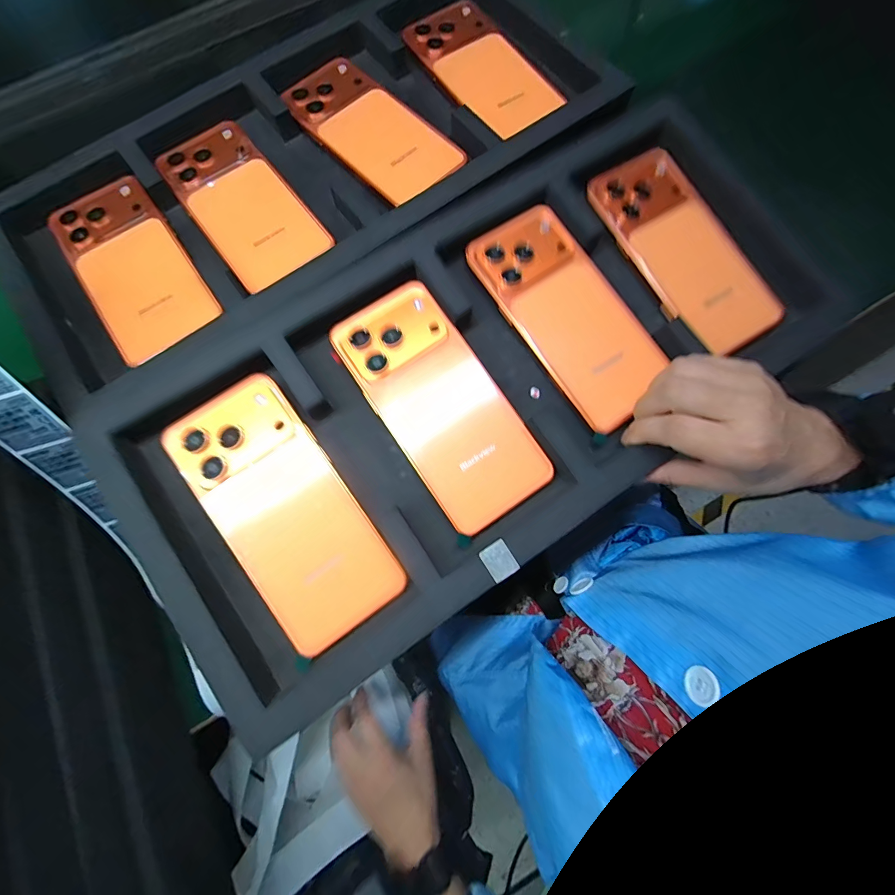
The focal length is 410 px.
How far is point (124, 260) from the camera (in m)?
0.299
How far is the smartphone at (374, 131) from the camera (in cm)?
33.5
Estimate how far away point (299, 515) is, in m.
0.243
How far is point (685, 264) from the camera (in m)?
0.298
